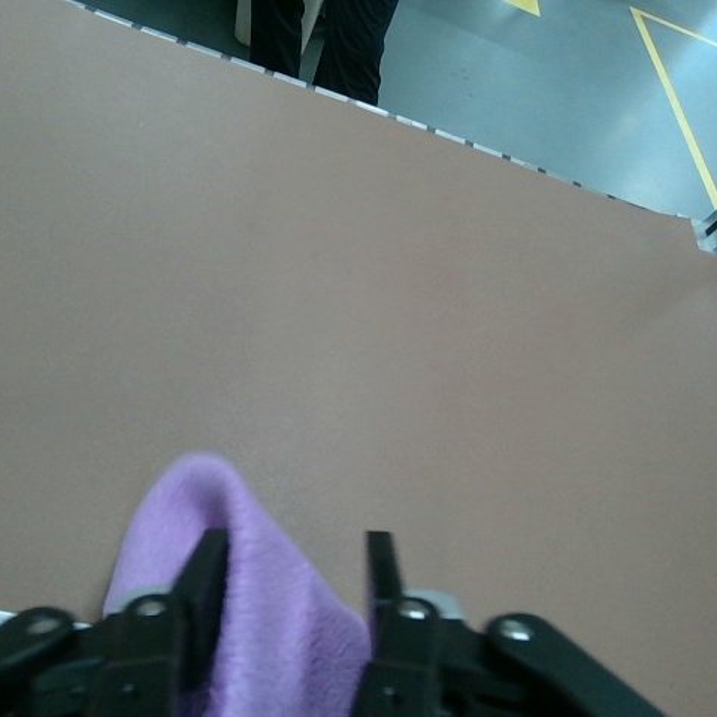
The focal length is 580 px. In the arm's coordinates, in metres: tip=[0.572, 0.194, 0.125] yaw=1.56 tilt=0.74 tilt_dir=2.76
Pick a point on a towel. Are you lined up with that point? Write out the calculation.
Towel: at (263, 596)
Spot straight below the gripper: (296, 583)
Offset right in the picture ≈ -0.011 m
Offset up in the picture ≈ -0.006 m
Picture right, in the arm's axes = (cos(yaw), sin(yaw)) = (cos(1.56), sin(1.56)) = (0.011, 1.000)
Picture up, in the arm's axes = (-sin(yaw), cos(yaw)) = (-1.000, 0.011)
Move = offset right × picture right + offset up × picture up = -0.011 × (0.011, 1.000) + (-0.006) × (-1.000, 0.011) = (0.006, -0.011) m
Goal = tip + move = (0.572, 0.194) + (0.006, -0.011) = (0.578, 0.183) m
Length of the move = √(0.006² + (-0.011)²) = 0.013 m
Lined up (within 0.02 m)? 0.013 < 0.02, so yes
